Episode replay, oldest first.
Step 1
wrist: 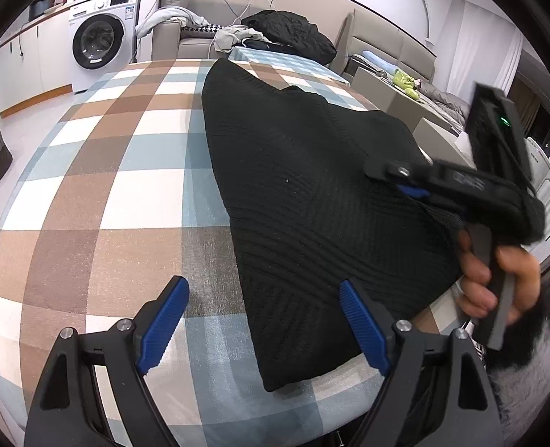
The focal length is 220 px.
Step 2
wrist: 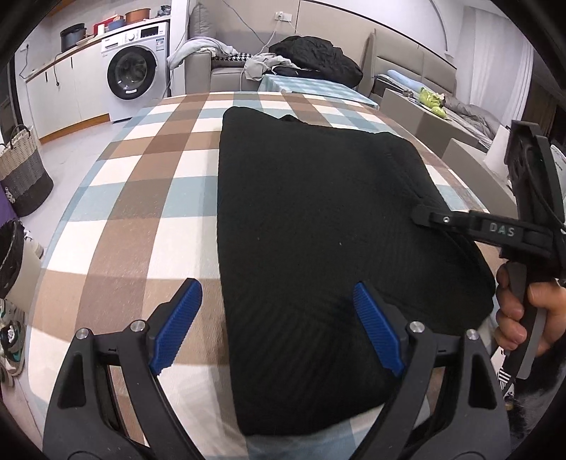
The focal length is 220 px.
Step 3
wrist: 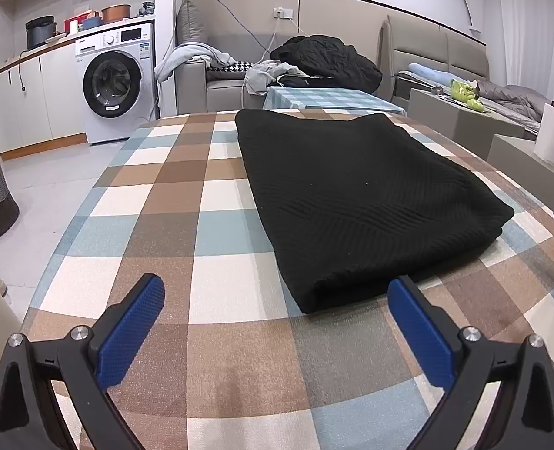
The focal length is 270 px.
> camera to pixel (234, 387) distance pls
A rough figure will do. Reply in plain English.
From the viewpoint of this photo, pixel (234, 387) is 0.14 metres away.
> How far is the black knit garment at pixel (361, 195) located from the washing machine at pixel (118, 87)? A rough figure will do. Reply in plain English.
The black knit garment at pixel (361, 195) and the washing machine at pixel (118, 87) are 2.44 metres apart.
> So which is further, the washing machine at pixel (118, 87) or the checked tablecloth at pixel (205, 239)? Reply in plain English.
Of the pair the washing machine at pixel (118, 87) and the checked tablecloth at pixel (205, 239), the one farther out is the washing machine.
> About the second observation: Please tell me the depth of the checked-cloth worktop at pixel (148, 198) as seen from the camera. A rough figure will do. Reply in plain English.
The estimated depth of the checked-cloth worktop at pixel (148, 198) from the camera is 0.22 metres.
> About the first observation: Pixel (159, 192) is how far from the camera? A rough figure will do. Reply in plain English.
The camera depth at pixel (159, 192) is 0.18 metres.
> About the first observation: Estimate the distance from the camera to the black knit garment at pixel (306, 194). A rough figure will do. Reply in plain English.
Measured from the camera, the black knit garment at pixel (306, 194) is 0.16 metres away.
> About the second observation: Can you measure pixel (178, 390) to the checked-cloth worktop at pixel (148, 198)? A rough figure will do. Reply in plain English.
The 3D distance between pixel (178, 390) and the checked-cloth worktop at pixel (148, 198) comes to 0.20 metres.
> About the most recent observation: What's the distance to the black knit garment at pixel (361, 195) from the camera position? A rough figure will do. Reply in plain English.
Looking through the camera, the black knit garment at pixel (361, 195) is about 0.27 metres away.
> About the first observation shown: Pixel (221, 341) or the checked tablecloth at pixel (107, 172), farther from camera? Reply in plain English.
Seen from the camera, of pixel (221, 341) and the checked tablecloth at pixel (107, 172) the further one is the checked tablecloth at pixel (107, 172).
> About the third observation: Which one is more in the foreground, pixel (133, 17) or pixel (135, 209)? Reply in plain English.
Looking at pixel (133, 17) and pixel (135, 209), the camera sits closer to pixel (135, 209).
